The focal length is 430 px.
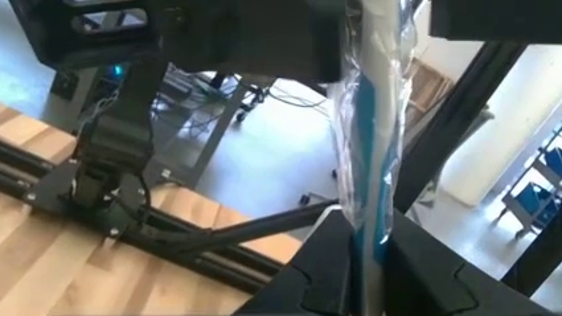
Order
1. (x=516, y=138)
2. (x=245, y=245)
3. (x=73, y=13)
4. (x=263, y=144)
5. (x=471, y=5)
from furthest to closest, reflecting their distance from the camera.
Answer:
(x=516, y=138) > (x=263, y=144) > (x=245, y=245) > (x=73, y=13) > (x=471, y=5)

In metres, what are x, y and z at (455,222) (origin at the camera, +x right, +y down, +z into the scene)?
(1.707, 0.633, 4.029)

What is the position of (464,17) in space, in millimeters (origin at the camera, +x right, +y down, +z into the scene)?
(45, -34, 99)

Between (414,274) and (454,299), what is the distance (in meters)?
0.01

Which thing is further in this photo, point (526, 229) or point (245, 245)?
point (526, 229)

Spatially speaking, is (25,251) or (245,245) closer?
(25,251)

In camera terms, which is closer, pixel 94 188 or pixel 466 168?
pixel 94 188

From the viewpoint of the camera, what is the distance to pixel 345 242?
0.09 m

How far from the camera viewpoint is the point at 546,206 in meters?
4.27

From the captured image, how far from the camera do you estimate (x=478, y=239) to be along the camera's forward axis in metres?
3.90

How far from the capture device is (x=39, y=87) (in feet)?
8.16

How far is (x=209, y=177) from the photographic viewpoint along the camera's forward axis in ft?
8.19

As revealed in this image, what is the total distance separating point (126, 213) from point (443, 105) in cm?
44.3

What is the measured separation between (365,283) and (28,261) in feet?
1.75

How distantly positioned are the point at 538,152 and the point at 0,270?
502.6 cm

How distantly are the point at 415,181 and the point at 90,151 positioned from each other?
1.340ft

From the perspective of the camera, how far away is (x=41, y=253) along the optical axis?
53.2 centimetres

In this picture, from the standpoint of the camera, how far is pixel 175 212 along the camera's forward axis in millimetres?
711

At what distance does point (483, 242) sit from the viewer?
3951 millimetres

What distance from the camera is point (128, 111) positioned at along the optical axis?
0.54 metres

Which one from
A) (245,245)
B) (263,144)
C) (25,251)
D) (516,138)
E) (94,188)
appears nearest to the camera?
(25,251)

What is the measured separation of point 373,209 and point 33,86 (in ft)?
9.12

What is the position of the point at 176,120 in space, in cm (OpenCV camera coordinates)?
(-60.1, -21.8, 258.2)
